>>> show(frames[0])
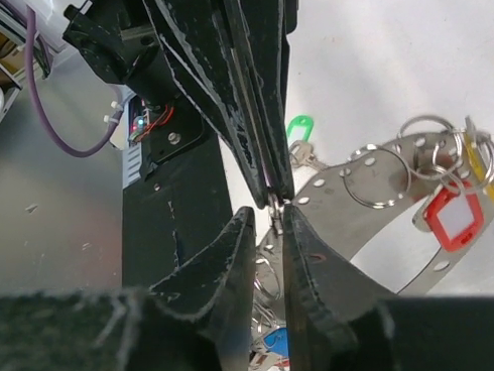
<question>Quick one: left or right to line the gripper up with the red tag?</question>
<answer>right</answer>
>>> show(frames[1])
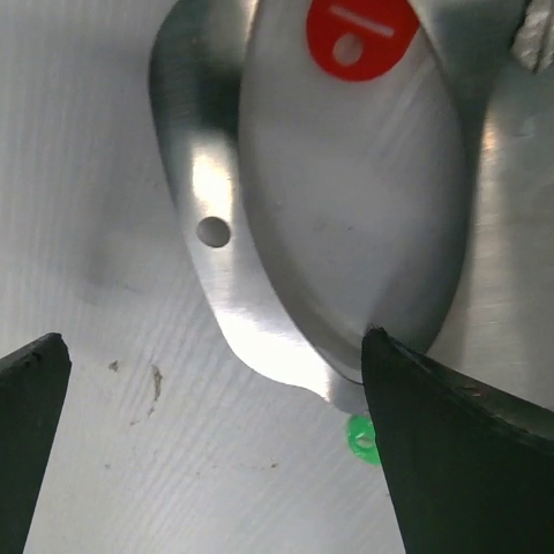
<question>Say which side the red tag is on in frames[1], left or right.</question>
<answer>right</answer>
